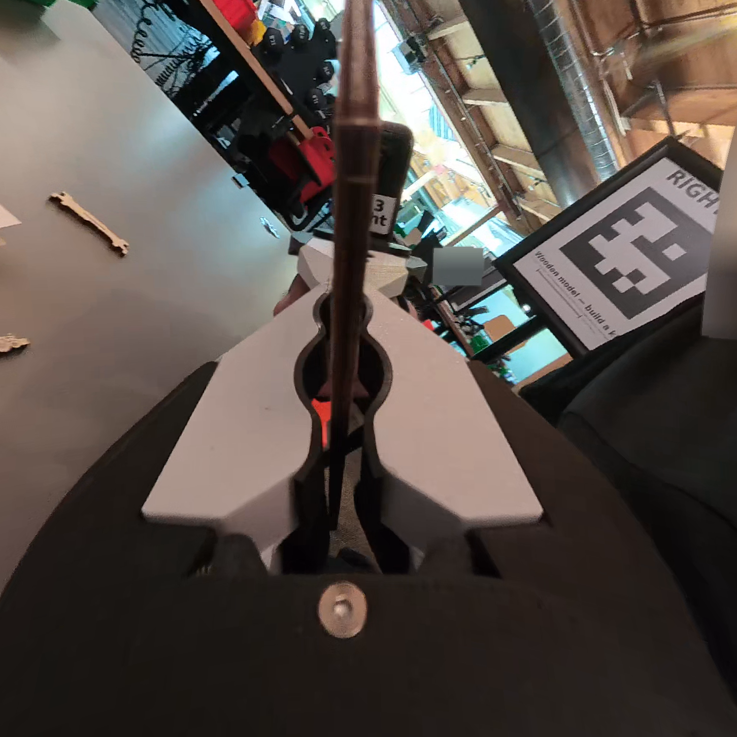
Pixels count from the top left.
<question>Which is closer to where the photo was taken from, pixel (515,35) or pixel (650,352)?</question>
<answer>Pixel (650,352).</answer>
<question>Distance from camera: which is greater, pixel (108,505) or pixel (580,154)?</question>
<answer>Pixel (580,154).</answer>
<question>Calculate the distance from pixel (515,35) to pixel (108,505).</question>
<answer>185.0 inches.</answer>
<question>does pixel (11,239) exceed 3 inches in distance from the camera
(Y/N)</question>
<answer>Y.</answer>
<question>From the camera, how far is pixel (149,276)?</question>
<answer>9.6 inches.</answer>
<question>Camera-to-pixel (154,384) range?</question>
<answer>7.9 inches.</answer>
